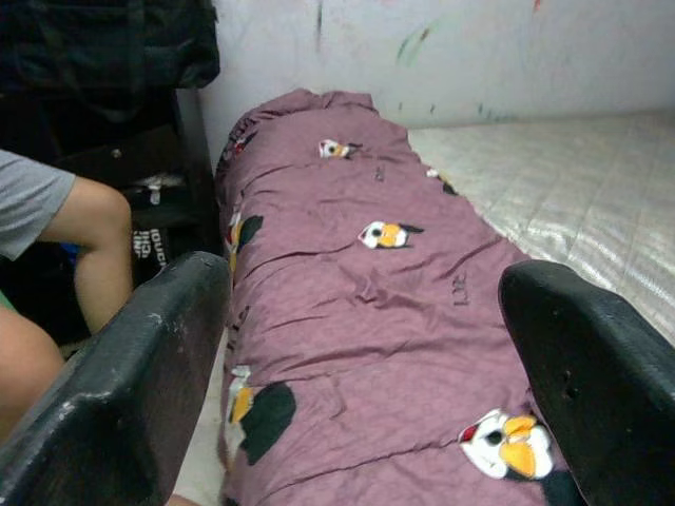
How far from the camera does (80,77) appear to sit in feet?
2.886

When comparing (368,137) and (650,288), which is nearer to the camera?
(650,288)

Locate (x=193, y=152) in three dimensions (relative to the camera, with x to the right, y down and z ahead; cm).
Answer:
(-37.3, -25.1, 109.5)

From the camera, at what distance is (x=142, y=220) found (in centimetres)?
104.3

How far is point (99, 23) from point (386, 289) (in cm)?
77.0

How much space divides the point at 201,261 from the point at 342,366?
18.11 inches

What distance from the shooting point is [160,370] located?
64mm

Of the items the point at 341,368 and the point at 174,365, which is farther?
the point at 341,368

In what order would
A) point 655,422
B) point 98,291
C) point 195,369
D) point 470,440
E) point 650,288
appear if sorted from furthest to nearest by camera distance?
point 98,291, point 650,288, point 470,440, point 195,369, point 655,422

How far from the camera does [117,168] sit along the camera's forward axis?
101.2 centimetres

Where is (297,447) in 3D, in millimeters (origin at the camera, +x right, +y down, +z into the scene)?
(-44, 201, 443)

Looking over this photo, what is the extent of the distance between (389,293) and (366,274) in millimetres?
65

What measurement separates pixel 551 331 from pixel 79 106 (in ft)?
3.668

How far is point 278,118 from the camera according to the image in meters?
1.256

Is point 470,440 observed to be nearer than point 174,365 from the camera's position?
No

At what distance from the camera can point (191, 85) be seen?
37.61 inches

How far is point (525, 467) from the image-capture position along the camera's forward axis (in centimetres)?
40.3

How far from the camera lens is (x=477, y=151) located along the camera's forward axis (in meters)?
1.283

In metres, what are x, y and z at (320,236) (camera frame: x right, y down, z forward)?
(-0.039, -0.028, 0.812)

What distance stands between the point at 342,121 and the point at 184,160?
0.474 metres

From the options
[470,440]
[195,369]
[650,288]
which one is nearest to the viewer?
[195,369]

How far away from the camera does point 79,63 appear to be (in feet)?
2.859

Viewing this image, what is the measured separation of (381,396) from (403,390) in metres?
0.027
